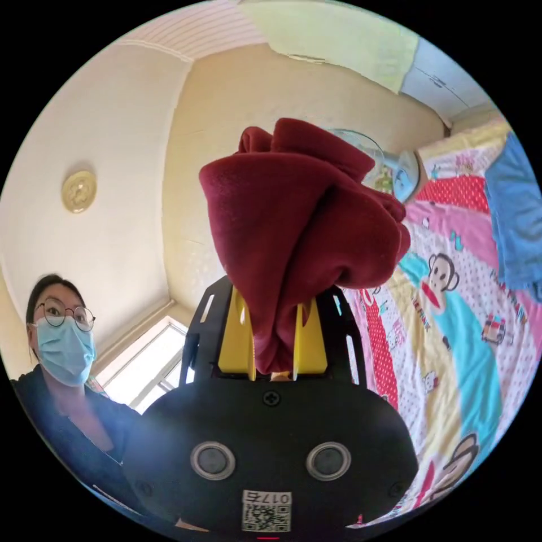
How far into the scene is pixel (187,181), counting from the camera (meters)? It's about 1.44m away.
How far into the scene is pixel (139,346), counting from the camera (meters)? It's about 1.93m away.
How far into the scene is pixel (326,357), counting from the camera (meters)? It's about 0.06m away.
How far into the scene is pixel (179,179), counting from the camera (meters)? It's about 1.46m away.
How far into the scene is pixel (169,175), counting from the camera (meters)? It's about 1.46m away.
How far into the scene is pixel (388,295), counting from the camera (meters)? It's about 0.62m away.
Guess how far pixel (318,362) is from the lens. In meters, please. Its depth is about 0.06m.
